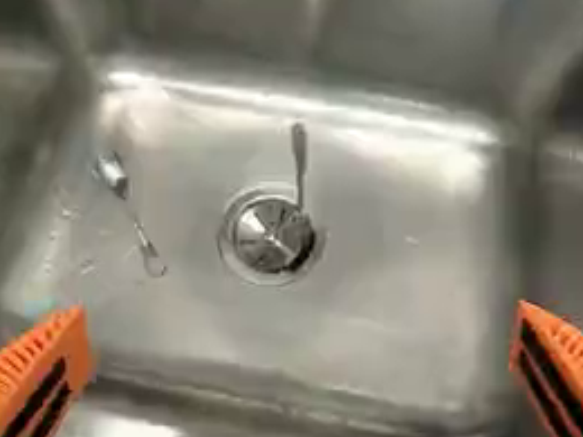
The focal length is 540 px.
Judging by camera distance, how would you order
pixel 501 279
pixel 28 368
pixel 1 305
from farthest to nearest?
1. pixel 501 279
2. pixel 1 305
3. pixel 28 368

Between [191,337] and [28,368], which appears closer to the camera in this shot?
[28,368]

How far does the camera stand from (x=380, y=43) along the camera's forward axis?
54.9 cm

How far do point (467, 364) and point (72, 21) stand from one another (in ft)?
1.729

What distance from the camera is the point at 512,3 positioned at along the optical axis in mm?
476

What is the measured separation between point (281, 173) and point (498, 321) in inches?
10.72

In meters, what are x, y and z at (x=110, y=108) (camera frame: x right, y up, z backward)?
(-0.206, 0.125, -0.607)

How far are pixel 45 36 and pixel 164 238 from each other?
9.32 inches

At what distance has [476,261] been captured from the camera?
55.1 cm

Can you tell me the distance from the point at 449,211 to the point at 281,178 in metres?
0.187

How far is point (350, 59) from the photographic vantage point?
574 millimetres

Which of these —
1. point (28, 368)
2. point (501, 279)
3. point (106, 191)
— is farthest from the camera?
point (106, 191)

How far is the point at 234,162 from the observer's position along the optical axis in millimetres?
604

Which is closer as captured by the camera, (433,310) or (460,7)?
(460,7)

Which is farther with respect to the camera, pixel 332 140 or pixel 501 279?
pixel 332 140

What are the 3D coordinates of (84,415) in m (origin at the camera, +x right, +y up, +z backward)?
(-0.114, -0.108, -0.299)

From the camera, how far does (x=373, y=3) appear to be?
1.663ft

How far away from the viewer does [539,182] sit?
0.519 meters

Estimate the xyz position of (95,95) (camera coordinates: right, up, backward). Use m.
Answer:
(-0.222, 0.140, -0.602)

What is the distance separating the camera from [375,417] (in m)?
0.489

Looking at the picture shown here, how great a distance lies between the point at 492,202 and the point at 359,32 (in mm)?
227

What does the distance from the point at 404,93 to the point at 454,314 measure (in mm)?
248

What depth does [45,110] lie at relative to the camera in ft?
1.805
